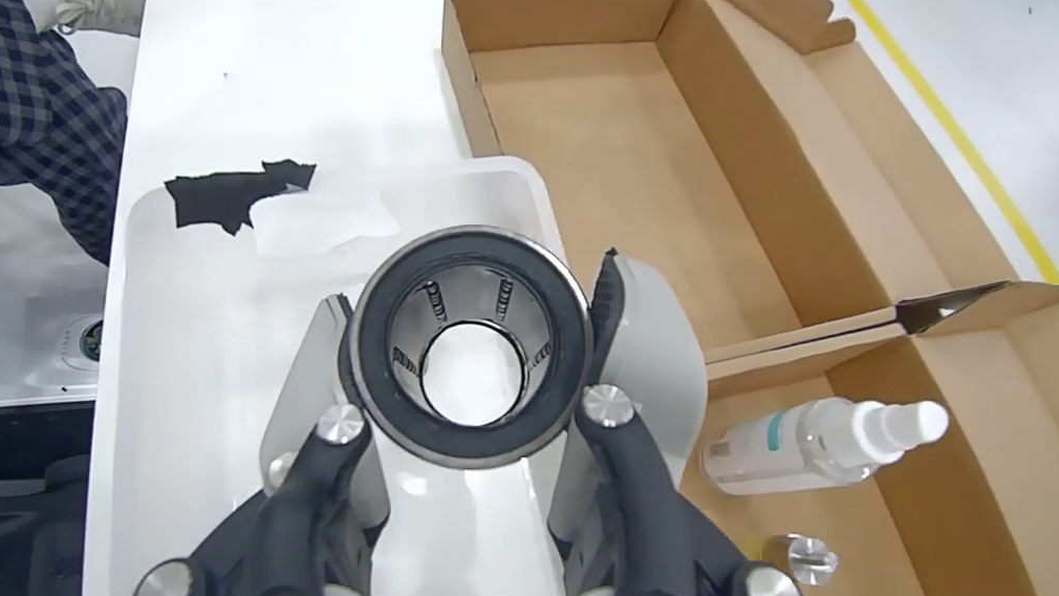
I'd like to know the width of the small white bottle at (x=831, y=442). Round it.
4 cm

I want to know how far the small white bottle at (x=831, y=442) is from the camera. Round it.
21 cm

